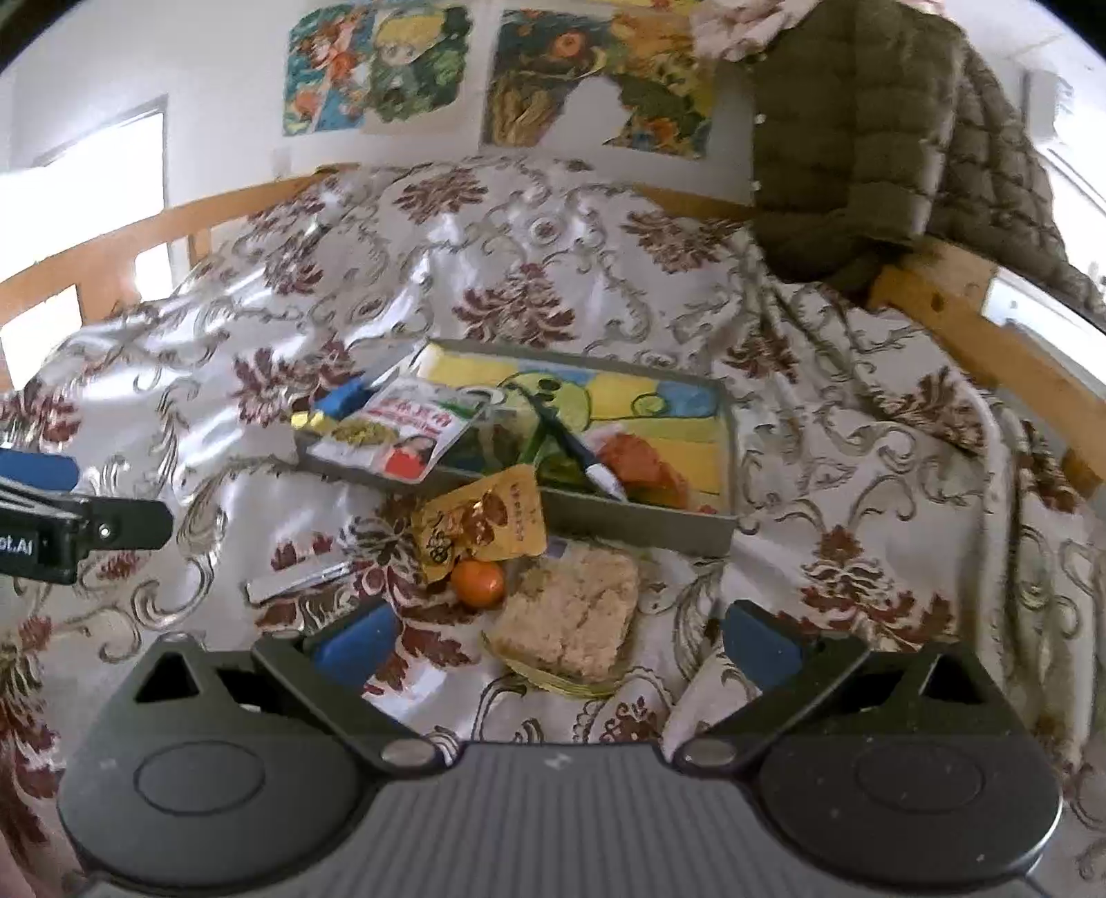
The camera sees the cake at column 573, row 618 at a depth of 29 centimeters.
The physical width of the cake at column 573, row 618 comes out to 7 centimeters.
